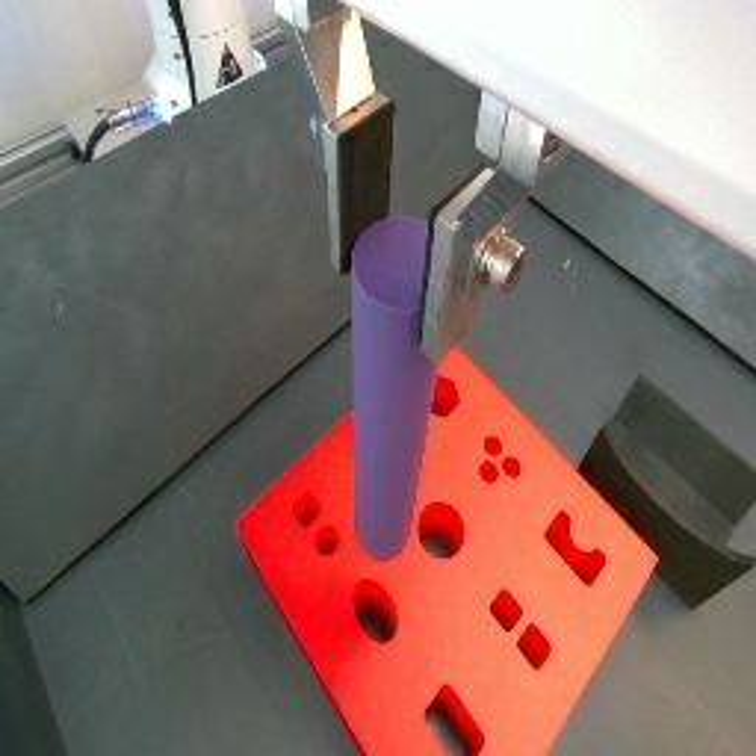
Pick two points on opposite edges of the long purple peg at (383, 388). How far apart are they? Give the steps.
Actual size ≈ 3.0 cm
Edge pixels: (355, 388), (432, 388)
Size in pixels = 432 - 355 = 77 px
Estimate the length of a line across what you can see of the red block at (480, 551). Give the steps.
Actual size ≈ 23.0 cm
Edge pixels: (329, 694), (572, 465)
Size in pixels = sqrt((572 - 329)^2 + (694 - 465)^2) = 334 px
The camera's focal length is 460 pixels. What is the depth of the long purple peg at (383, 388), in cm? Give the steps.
Distance = focal length * actual size / size in pixels = 460 * 3.0 / 77 = 17.9 cm
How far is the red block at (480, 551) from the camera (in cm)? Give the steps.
Distance = focal length * actual size / size in pixels = 460 * 23.0 / 334 = 31.7 cm
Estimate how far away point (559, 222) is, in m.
0.595
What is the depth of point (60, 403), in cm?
36.7
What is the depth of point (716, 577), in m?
0.343
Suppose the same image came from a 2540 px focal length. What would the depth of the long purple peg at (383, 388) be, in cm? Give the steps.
Distance = focal length * actual size / size in pixels = 2540 * 3.0 / 77 = 99.0 cm
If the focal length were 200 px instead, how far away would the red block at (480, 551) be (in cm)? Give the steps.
Distance = focal length * actual size / size in pixels = 200 * 23.0 / 334 = 13.8 cm
